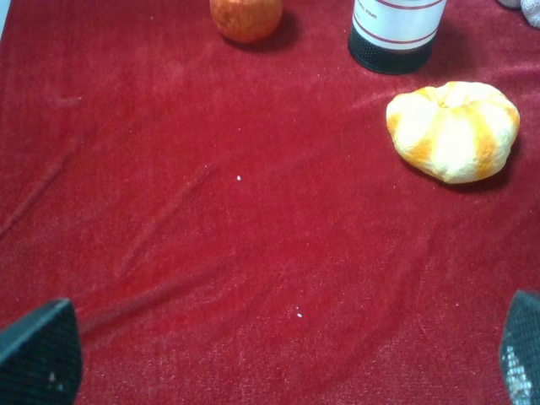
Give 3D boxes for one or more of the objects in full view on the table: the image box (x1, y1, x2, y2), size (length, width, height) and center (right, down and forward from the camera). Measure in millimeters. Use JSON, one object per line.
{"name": "yellow white pumpkin", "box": [386, 82, 520, 183], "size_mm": [103, 94, 47], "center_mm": [150, -63, 430]}

